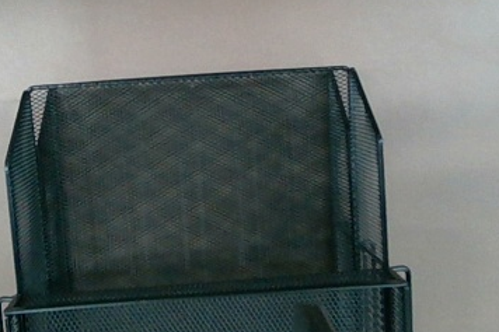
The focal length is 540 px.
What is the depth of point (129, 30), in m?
0.465
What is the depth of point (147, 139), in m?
0.467
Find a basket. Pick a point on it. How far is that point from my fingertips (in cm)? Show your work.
Where the fingertips would meet: pixel (138, 317), depth: about 16.4 cm
Basket: pixel (188, 208), depth: about 47.2 cm
Ahead = object depth - fingertip depth = 47.2 - 16.4 = 30.8 cm
Right of the fingertips: about 2.3 cm
Down from the fingertips: about 1.7 cm
Total distance = sqrt(ahead^2 + right^2 + down^2) = sqrt(30.8^2 + 2.3^2 + 1.7^2) = 30.9 cm
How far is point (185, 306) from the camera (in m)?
0.355
